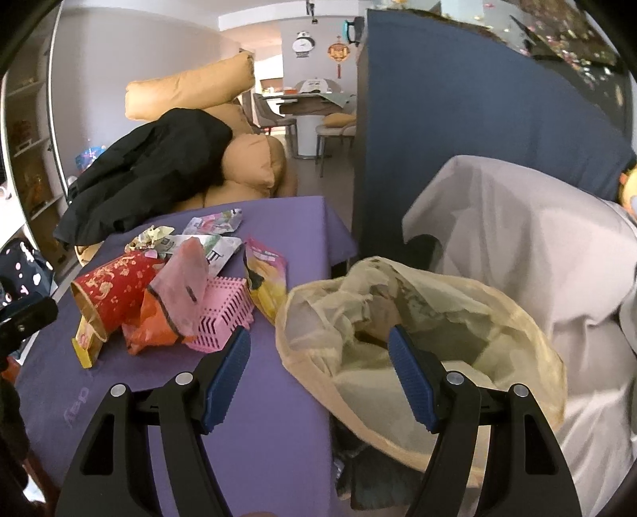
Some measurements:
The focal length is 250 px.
the point at (x=367, y=331) distance from viewpoint	10.2in
measured depth of the point at (x=220, y=127)	27.5in
estimated 3D distance, the point at (x=501, y=280) to the point at (x=333, y=106)	100.1in
viewer distance to the point at (x=143, y=341)	6.4in
distance camera to the point at (x=333, y=106)	84.6in
spatial distance the point at (x=311, y=294) to the point at (x=143, y=341)	6.7in
